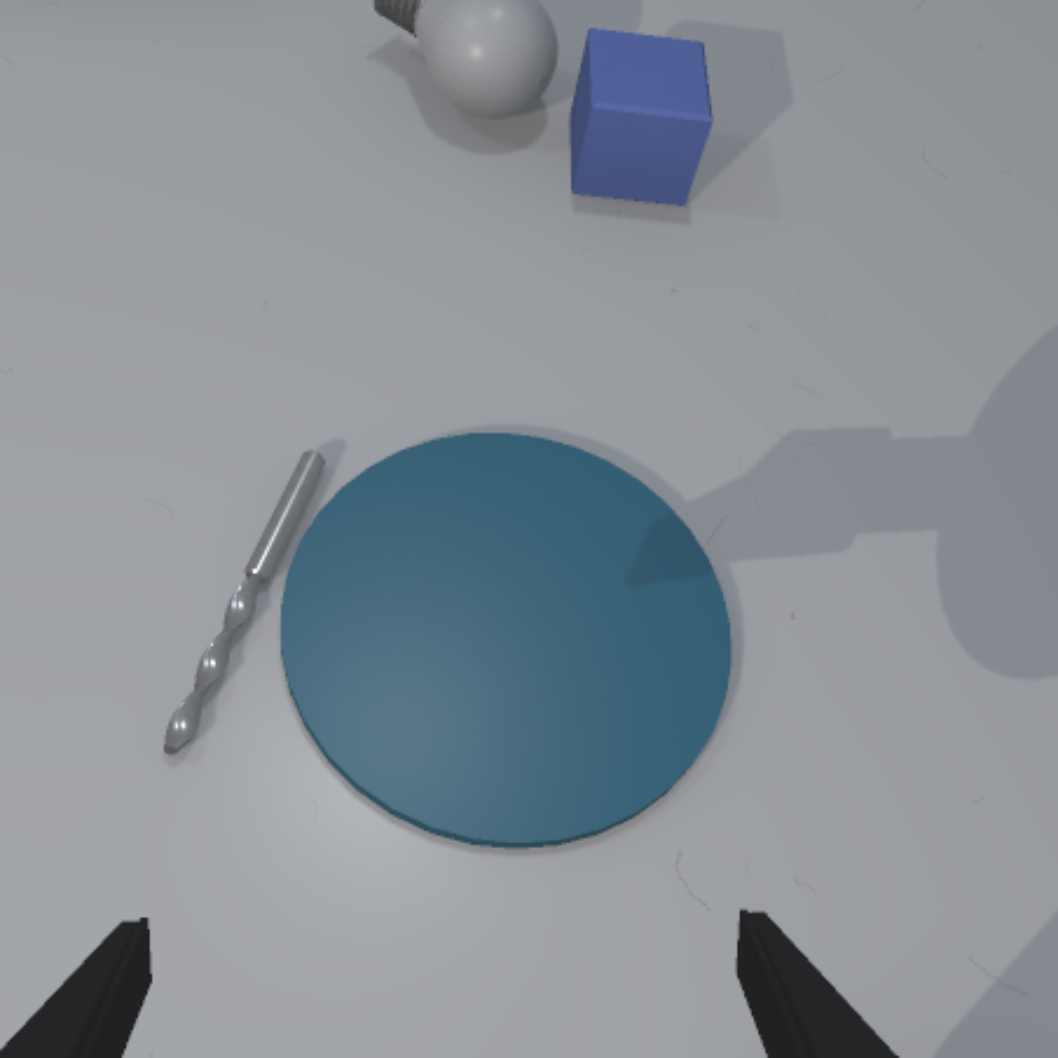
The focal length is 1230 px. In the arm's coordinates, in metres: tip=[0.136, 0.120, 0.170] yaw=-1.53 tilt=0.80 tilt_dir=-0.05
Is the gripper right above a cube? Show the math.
Cube: pixel (640, 118)
Spot straight below the gripper: (408, 1049)
Error right in the image ~ 0.056 m
Error up in the image ~ 0.231 m
Image right, in the arm's axes = (cos(yaw), sin(yaw)) = (cos(-1.53), sin(-1.53)) = (0.041, -0.999)
Image up, in the arm's axes = (-sin(yaw), cos(yaw)) = (0.999, 0.041)
Move = error right * image right + error up * image up = 0.056 * (0.041, -0.999) + 0.231 * (0.999, 0.041) = (0.233, -0.046) m
Target = tip + move = (0.136, 0.120) + (0.233, -0.046) = (0.369, 0.074) m
Length of the move = sqrt(0.233**2 + (-0.046)**2) = 0.237 m
Lined up (within 0.02 m)? 0.237 >= 0.02, so no
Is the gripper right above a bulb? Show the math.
Bulb: pixel (473, 38)
Spot straight below the gripper: (408, 1049)
Error right in the image ~ 0.010 m
Error up in the image ~ 0.257 m
Image right, in the arm's axes = (cos(yaw), sin(yaw)) = (cos(-1.53), sin(-1.53)) = (0.041, -0.999)
Image up, in the arm's axes = (-sin(yaw), cos(yaw)) = (0.999, 0.041)
Move = error right * image right + error up * image up = 0.010 * (0.041, -0.999) + 0.257 * (0.999, 0.041) = (0.257, 0.001) m
Target = tip + move = (0.136, 0.120) + (0.257, 0.001) = (0.393, 0.121) m
Length of the move = sqrt(0.257**2 + 0.001**2) = 0.257 m
Lined up (within 0.02 m)? 0.257 >= 0.02, so no
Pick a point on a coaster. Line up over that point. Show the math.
Coaster: pixel (504, 640)
Spot straight below the gripper: (408, 1049)
Error right in the image ~ 0.019 m
Error up in the image ~ 0.084 m
Image right, in the arm's axes = (cos(yaw), sin(yaw)) = (cos(-1.53), sin(-1.53)) = (0.041, -0.999)
Image up, in the arm's axes = (-sin(yaw), cos(yaw)) = (0.999, 0.041)
Move = error right * image right + error up * image up = 0.019 * (0.041, -0.999) + 0.084 * (0.999, 0.041) = (0.085, -0.016) m
Target = tip + move = (0.136, 0.120) + (0.085, -0.016) = (0.221, 0.104) m
Length of the move = sqrt(0.085**2 + (-0.016)**2) = 0.086 m
Lined up before moving (within 0.02 m)? 0.086 >= 0.02, so no
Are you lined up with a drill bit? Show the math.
Drill bit: pixel (244, 598)
Spot straight below the gripper: (408, 1049)
Error right in the image ~ -0.038 m
Error up in the image ~ 0.092 m
Image right, in the arm's axes = (cos(yaw), sin(yaw)) = (cos(-1.53), sin(-1.53)) = (0.041, -0.999)
Image up, in the arm's axes = (-sin(yaw), cos(yaw)) = (0.999, 0.041)
Move = error right * image right + error up * image up = -0.038 * (0.041, -0.999) + 0.092 * (0.999, 0.041) = (0.090, 0.042) m
Target = tip + move = (0.136, 0.120) + (0.090, 0.042) = (0.226, 0.162) m
Length of the move = sqrt(0.090**2 + 0.042**2) = 0.099 m
Lined up (within 0.02 m)? 0.099 >= 0.02, so no
